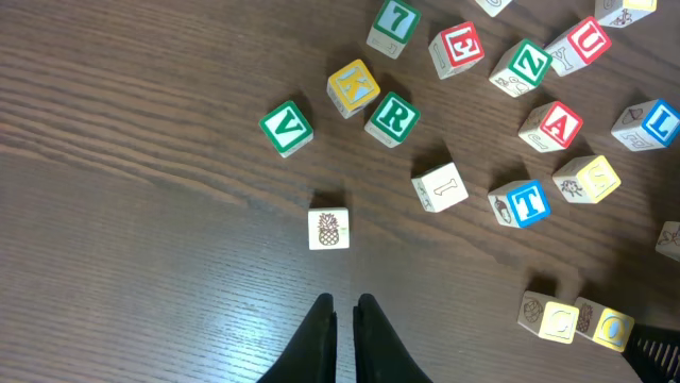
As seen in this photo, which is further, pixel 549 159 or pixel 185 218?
pixel 549 159

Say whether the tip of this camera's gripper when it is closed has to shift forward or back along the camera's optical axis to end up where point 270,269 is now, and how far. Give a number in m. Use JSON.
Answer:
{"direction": "forward", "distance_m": 0.189}

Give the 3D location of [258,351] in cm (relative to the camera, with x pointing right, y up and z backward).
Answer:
(-6.9, -13.1, -28.4)

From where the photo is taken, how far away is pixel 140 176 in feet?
0.904

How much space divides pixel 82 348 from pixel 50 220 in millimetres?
104

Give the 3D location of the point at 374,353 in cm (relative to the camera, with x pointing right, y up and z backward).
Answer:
(0.6, -3.0, -6.3)

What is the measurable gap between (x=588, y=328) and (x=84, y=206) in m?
0.425

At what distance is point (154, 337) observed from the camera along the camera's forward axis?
0.276 metres

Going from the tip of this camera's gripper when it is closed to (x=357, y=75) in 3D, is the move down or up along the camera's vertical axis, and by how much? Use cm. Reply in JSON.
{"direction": "up", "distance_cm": 12.2}

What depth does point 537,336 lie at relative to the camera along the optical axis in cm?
30.6

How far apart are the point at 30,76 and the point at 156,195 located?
0.439 feet

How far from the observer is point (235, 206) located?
0.926ft

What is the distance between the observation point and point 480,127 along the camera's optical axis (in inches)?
11.86

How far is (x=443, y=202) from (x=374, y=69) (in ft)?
0.413

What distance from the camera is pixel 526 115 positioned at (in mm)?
305

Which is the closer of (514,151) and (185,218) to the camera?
(185,218)

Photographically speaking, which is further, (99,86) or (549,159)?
(549,159)

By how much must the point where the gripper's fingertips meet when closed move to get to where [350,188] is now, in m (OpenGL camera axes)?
(0.008, 0.037, -0.196)

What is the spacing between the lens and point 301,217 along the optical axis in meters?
0.287

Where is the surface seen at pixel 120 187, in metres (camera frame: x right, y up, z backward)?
(-0.177, 0.004, -0.274)

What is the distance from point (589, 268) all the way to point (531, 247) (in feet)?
0.195

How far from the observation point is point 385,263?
29.3cm

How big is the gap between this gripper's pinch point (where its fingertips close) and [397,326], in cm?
22.0

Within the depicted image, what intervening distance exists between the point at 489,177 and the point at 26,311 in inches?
15.44

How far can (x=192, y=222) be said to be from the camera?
0.279 metres
